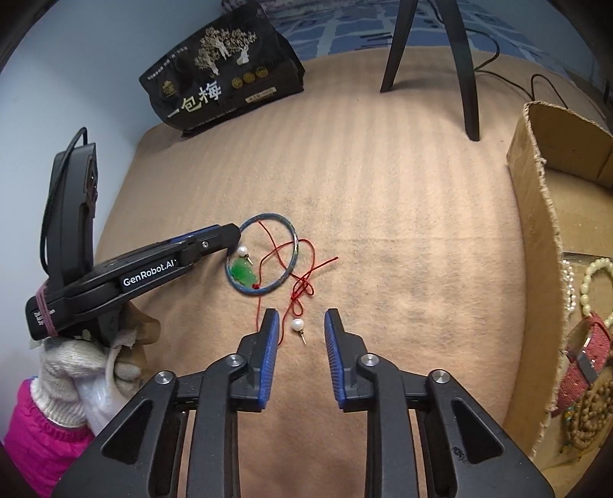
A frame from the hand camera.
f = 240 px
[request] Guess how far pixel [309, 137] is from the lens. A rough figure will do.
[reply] 22 centimetres.
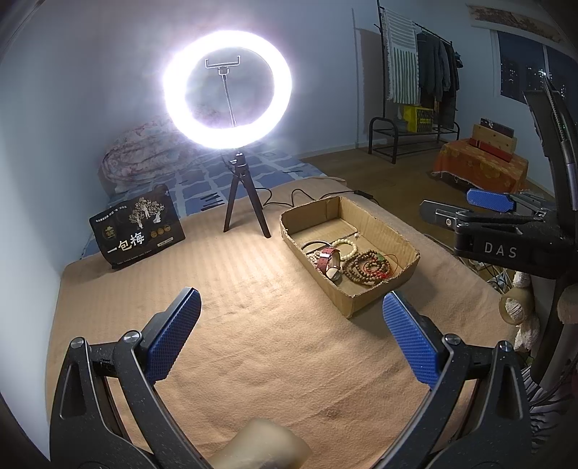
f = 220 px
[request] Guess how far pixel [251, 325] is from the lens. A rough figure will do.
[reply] 33 centimetres.
